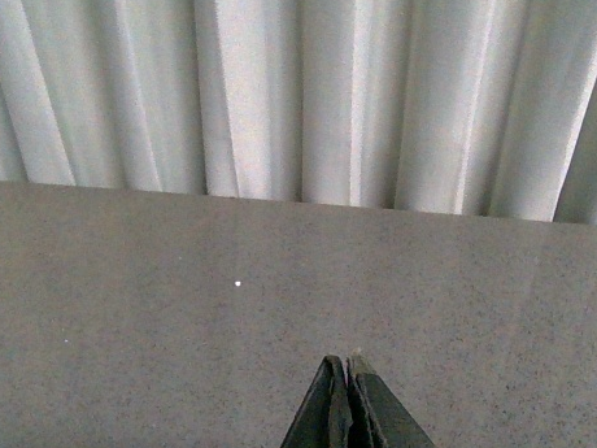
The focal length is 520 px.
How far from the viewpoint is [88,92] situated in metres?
0.68

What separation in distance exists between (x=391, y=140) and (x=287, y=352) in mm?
348

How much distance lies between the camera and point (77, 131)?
711 mm

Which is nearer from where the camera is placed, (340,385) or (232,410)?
(340,385)

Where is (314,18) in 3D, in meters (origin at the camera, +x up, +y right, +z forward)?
(0.228, 0.018, 0.596)

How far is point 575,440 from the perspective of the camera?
37.0 cm

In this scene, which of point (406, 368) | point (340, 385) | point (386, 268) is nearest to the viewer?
point (340, 385)

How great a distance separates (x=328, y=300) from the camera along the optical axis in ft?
1.73

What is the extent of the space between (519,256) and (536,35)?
0.815 ft

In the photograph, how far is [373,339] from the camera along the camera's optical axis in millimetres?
471

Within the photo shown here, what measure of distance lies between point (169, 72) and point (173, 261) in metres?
0.24

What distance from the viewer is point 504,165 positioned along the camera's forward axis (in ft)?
2.24

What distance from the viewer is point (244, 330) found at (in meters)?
0.48

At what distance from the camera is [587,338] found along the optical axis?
47.6cm

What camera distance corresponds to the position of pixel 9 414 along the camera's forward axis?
38.5cm

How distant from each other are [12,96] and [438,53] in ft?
1.76

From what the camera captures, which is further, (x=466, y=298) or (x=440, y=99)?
(x=440, y=99)

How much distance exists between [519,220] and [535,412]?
364 millimetres

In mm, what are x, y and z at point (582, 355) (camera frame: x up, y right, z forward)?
(-117, 255, 455)

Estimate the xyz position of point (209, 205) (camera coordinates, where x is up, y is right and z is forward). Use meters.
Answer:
(0.025, -0.125, 0.731)

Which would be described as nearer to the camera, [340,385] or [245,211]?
[340,385]

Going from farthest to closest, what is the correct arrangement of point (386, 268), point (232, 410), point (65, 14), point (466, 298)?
point (65, 14), point (386, 268), point (466, 298), point (232, 410)

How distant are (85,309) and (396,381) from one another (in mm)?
309
